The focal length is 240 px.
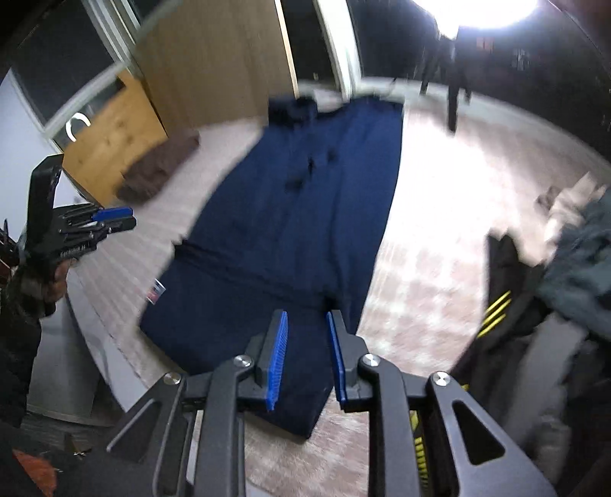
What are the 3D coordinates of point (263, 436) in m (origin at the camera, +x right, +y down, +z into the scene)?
(-0.035, 0.150, 0.151)

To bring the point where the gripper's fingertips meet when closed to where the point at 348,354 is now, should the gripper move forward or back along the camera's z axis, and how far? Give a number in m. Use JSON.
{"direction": "back", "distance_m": 0.046}

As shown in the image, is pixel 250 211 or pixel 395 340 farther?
pixel 250 211

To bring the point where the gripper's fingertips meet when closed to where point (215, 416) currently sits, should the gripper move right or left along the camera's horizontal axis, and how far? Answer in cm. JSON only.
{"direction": "left", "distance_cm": 2.6}

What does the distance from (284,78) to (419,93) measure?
28.0 cm

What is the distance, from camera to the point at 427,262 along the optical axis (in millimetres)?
193

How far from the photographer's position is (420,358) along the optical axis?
155 mm

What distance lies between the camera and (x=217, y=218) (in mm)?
285

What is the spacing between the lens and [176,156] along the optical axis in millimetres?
443

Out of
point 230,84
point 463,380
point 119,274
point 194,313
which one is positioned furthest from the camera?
point 230,84

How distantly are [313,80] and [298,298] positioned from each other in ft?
1.783

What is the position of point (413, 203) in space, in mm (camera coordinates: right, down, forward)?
(116, -56, 229)

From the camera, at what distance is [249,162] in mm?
335

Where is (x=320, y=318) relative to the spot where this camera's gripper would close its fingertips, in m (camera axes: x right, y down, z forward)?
(0.011, 0.014, 0.056)

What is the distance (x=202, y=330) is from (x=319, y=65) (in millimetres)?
583

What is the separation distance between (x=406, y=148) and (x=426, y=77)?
280 millimetres

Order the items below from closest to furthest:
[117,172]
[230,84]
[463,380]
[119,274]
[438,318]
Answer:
1. [463,380]
2. [438,318]
3. [119,274]
4. [230,84]
5. [117,172]

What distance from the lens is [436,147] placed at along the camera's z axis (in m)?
0.265

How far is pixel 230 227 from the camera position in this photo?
10.65 inches

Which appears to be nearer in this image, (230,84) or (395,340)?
(395,340)

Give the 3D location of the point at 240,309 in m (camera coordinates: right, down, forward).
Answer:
(-0.061, 0.050, 0.210)

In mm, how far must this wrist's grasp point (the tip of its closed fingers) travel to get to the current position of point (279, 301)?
78

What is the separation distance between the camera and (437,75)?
331mm

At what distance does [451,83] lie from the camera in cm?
24.4

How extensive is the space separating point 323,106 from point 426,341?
1.440 feet

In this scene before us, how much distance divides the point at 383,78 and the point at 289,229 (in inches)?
17.95
